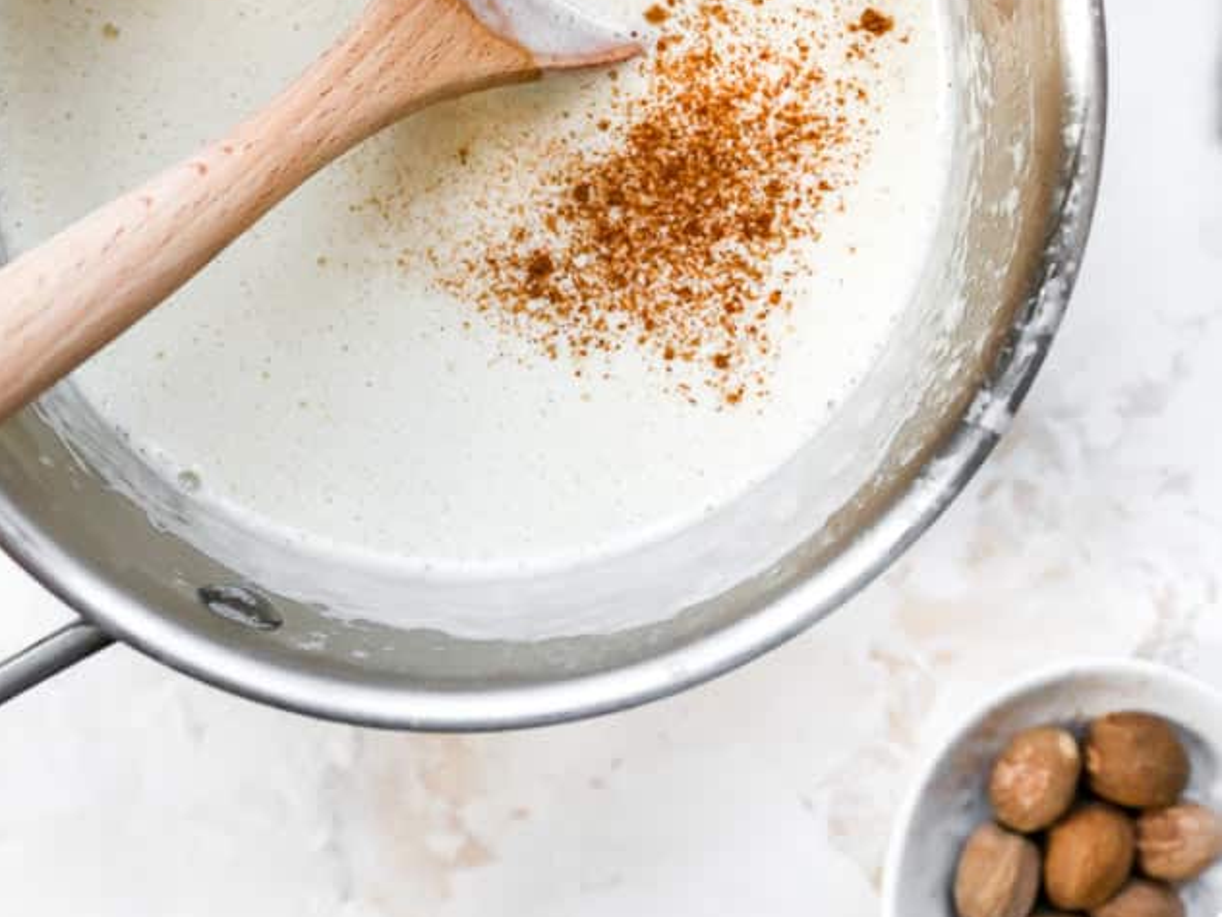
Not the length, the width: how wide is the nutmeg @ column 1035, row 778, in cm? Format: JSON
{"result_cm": 1.6}
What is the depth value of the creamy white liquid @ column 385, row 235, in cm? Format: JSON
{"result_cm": 57.5}
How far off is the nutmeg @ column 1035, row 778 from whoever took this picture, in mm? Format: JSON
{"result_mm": 562}
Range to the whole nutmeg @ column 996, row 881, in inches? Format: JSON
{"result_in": 22.1}
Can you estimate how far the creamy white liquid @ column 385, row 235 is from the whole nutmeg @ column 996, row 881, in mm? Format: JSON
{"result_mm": 168}
